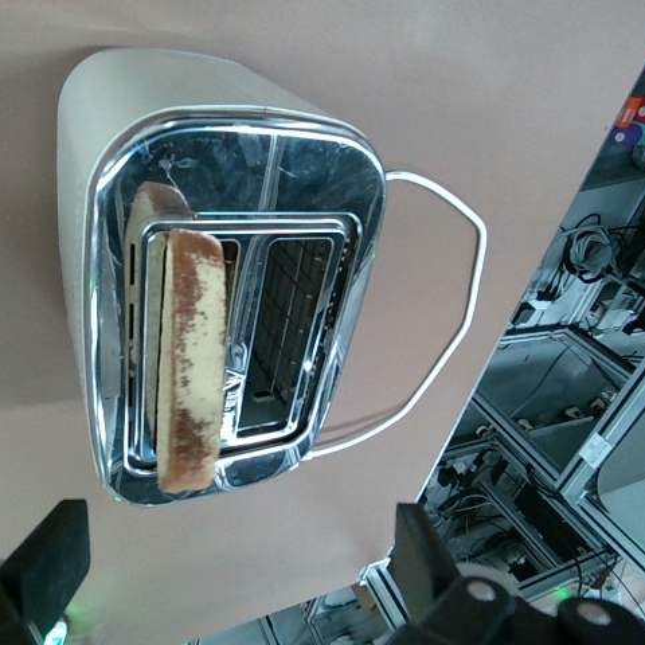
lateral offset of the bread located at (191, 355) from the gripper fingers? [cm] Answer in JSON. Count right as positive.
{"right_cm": -2.0}
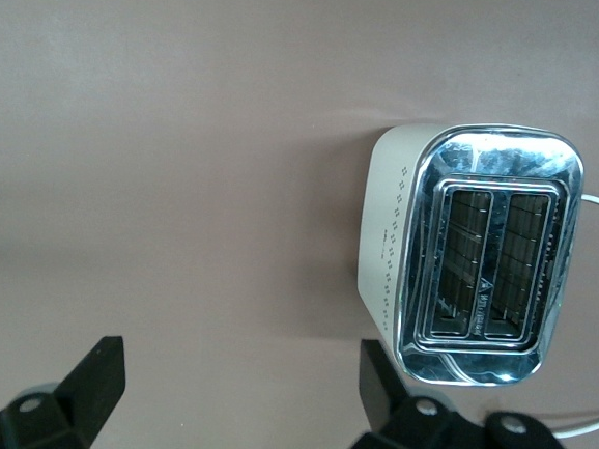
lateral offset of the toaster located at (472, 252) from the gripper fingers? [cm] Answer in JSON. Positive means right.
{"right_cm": 19.7}
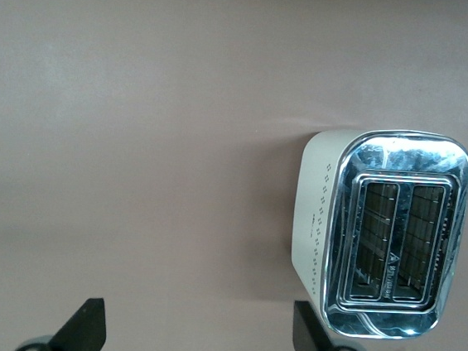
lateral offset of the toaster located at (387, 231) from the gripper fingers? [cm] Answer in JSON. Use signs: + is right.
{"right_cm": 20.0}
